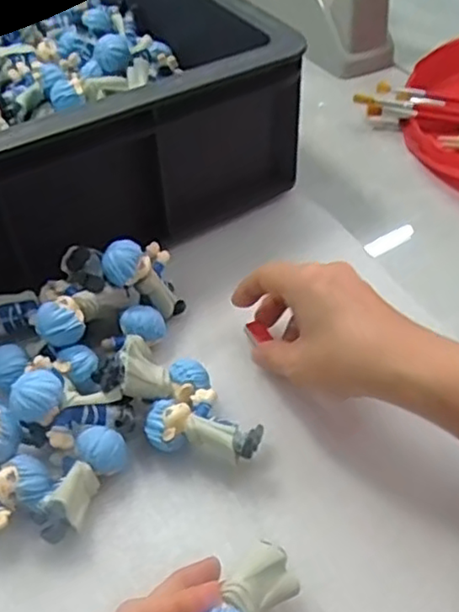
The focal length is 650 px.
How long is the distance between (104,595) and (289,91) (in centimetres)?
34.8

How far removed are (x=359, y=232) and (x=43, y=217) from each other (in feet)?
0.77

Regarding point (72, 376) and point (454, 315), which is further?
point (454, 315)

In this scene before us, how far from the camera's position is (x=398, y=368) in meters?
0.30

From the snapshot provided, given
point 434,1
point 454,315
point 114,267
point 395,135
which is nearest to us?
point 114,267

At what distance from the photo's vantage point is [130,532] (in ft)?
1.09

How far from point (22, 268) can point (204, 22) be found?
307mm

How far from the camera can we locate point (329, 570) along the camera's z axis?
0.31 metres

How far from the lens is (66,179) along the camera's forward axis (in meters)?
0.41

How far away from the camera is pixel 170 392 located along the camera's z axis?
0.37 m

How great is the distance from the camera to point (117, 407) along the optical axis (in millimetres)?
354

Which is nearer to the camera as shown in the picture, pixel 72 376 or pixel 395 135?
pixel 72 376

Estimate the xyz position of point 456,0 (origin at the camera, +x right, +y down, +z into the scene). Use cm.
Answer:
(28.0, -37.6, 80.6)

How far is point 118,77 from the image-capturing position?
0.51 metres

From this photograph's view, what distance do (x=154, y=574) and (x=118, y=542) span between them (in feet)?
0.09

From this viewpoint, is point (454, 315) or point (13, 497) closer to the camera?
point (13, 497)

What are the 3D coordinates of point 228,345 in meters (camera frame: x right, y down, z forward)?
(0.000, 0.025, 0.413)

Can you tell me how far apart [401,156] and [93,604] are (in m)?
0.43

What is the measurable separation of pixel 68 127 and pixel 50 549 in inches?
9.20

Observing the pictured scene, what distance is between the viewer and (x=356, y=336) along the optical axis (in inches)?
12.44

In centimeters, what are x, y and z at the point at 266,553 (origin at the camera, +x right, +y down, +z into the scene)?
(1.7, 11.3, 29.0)

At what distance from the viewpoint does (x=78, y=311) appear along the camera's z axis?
0.38 metres

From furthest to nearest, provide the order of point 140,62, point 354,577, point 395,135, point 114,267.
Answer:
point 395,135 → point 140,62 → point 114,267 → point 354,577
